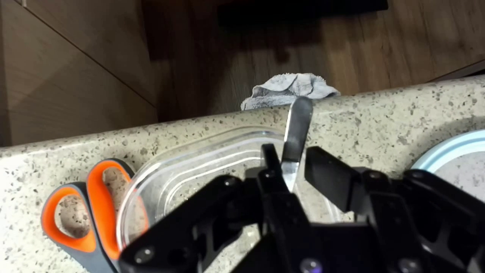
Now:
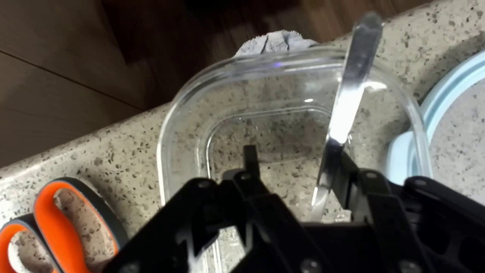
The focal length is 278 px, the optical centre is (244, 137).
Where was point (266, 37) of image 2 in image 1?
[295, 76]
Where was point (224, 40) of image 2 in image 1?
[246, 59]
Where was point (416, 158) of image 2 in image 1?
hidden
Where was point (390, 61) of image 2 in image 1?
[396, 123]
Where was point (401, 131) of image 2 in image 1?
hidden
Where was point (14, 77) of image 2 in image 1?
[63, 57]
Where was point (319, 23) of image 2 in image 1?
[336, 63]
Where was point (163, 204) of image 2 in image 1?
[187, 198]
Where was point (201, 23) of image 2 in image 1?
[227, 39]
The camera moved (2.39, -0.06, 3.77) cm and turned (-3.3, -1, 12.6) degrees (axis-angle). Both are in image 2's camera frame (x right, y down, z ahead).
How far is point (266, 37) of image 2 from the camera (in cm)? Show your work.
In image 1: (295, 76)
Lens distortion: small
Without the rotation = (295, 76) rotated by (3.3, 1, -12.6) degrees = (284, 48)
Parallax in x = 284 - 266 = 18 px
Pixels from centre = 284 - 244 = 40 px
Depth = (focal length · move right - pixels from centre · move ahead) / parallax = (278 · 2.39 - 40 · 3.77) / 18 = (664.42 - 150.8) / 18 = 513.62 / 18 = 28.5 cm
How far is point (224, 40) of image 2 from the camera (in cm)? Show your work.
In image 1: (246, 59)
Lens distortion: small
Without the rotation = (246, 59) rotated by (3.3, 1, -12.6) degrees = (232, 43)
Parallax in x = 232 - 224 = 8 px, too small to triangulate
Depth by eye ≈ 104.8 cm
